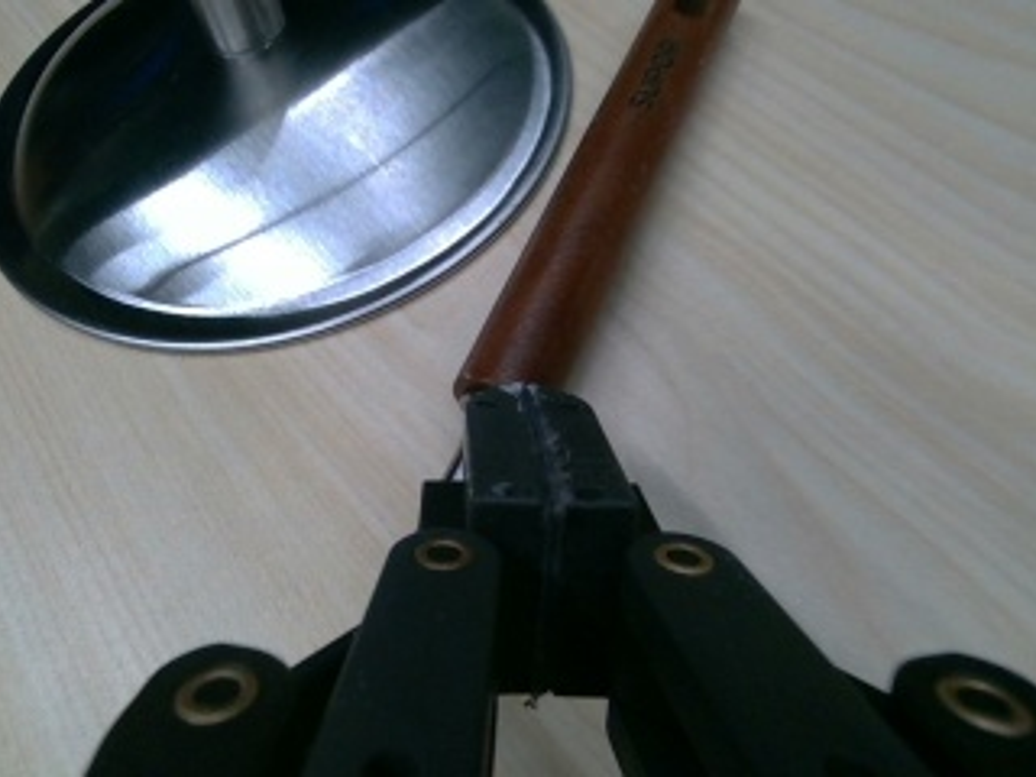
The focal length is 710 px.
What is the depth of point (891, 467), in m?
0.116
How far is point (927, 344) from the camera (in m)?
0.126
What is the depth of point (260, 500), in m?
0.126
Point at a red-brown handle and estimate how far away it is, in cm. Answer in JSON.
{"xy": [535, 328], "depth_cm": 10.6}
